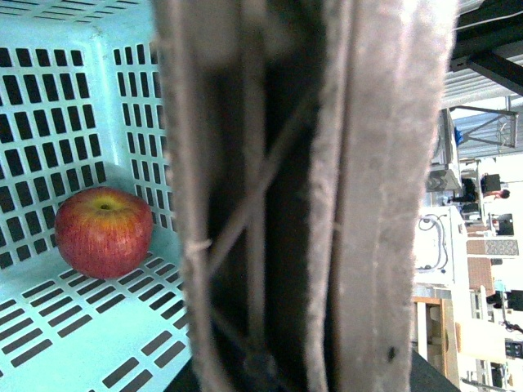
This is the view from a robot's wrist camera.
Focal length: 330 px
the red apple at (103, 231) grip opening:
7.4 centimeters
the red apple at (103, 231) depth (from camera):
25.5 centimeters
